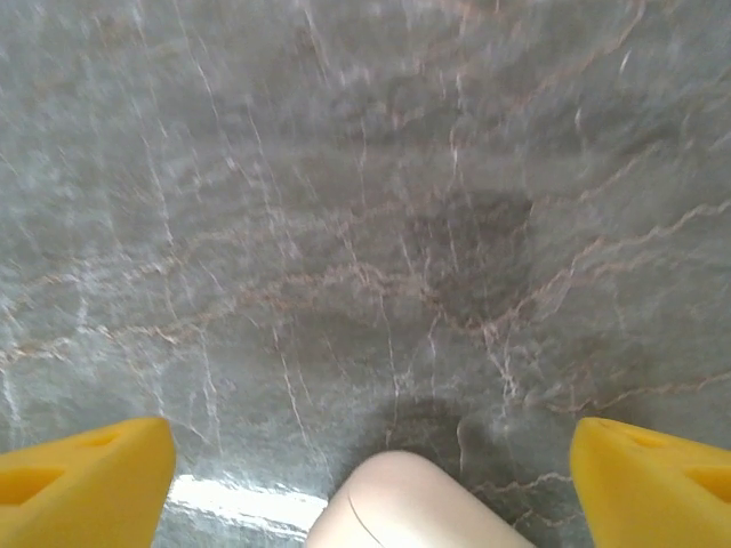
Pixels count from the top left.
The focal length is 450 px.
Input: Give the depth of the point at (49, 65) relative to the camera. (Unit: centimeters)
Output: Looks like 12.5 cm.
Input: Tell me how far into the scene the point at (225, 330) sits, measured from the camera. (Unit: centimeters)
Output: It's 12.0 cm away.
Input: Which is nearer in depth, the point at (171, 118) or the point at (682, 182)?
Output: Pretty sure it's the point at (682, 182).
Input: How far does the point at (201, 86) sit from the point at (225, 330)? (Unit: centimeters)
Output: About 6.5 cm apart.
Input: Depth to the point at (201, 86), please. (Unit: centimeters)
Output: The point at (201, 86) sits about 11.6 cm away.
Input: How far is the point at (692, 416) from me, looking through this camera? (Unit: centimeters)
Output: Roughly 9.7 cm from the viewpoint.
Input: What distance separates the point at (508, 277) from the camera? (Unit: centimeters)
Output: 10.3 cm, roughly.
